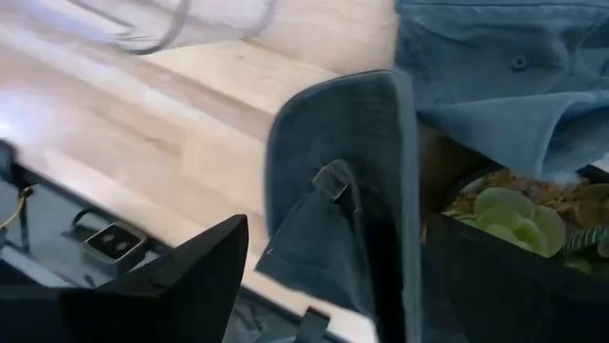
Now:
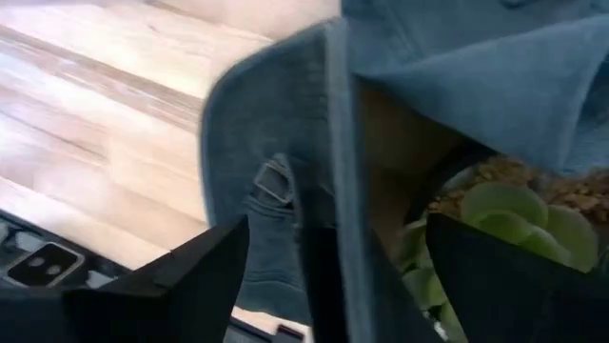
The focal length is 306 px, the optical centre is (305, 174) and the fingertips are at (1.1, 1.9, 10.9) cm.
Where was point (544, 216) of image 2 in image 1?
[532, 213]
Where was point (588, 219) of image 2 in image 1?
[561, 217]
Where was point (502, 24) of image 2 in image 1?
[509, 84]
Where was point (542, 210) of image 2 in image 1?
[531, 208]
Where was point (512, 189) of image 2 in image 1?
[511, 193]
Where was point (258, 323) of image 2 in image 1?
[290, 304]
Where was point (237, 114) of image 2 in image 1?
[301, 128]
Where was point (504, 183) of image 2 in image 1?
[505, 189]
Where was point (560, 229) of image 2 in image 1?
[543, 222]
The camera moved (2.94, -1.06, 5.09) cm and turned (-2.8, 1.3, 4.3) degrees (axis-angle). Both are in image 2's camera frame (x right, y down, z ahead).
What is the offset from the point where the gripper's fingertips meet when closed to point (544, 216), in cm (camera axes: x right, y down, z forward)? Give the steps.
In image 1: (532, 213)
Lens distortion: small
Without the rotation = (532, 213) rotated by (2.8, -1.3, -4.3) degrees = (522, 181)
Disparity in y = 181 − 216 = -35 px
Pixels from centre = 181 − 174 = 7 px
Depth = (focal length × move down − pixels from centre × move ahead) ÷ disparity = (306 × (-1.06) − 7 × 5.09) ÷ (-35) = (-324.36 − 35.63) ÷ (-35) = -359.99 ÷ (-35) = 10.3 cm
Right of the camera ≈ 8.2 cm
Down from the camera ≈ 1.4 cm
Offset = (right, down, depth) − fingertips = (8.2, 1.4, 10.3) − (1.1, 1.9, 10.9) = (7.1, -0.5, -0.6) cm
Between the fingers? no
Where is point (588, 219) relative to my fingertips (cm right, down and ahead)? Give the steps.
In image 1: (561, 217)
Lens distortion: small
Without the rotation = (561, 217) rotated by (2.8, -1.3, -4.3) degrees = (550, 183)
Disparity in x = 550 − 588 = -38 px
Pixels from centre = 550 − 305 = 245 px
Depth = (focal length × move right − pixels from centre × move ahead) ÷ disparity = (306 × 2.94 − 245 × 5.09) ÷ (-38) = (899.64 − 1247.05) ÷ (-38) = -347.41 ÷ (-38) = 9.1 cm
Right of the camera = (x − centre x) × depth ÷ focal length = (588 − 305) × 9.1 ÷ 306 = 8.4 cm
Down from the camera = (y − centre y) × depth ÷ focal length = (219 − 174) × 9.1 ÷ 306 = 1.3 cm
Offset = (right, down, depth) − fingertips = (8.4, 1.3, 9.1) − (1.1, 1.9, 10.9) = (7.3, -0.6, -1.8) cm
Between the fingers? no
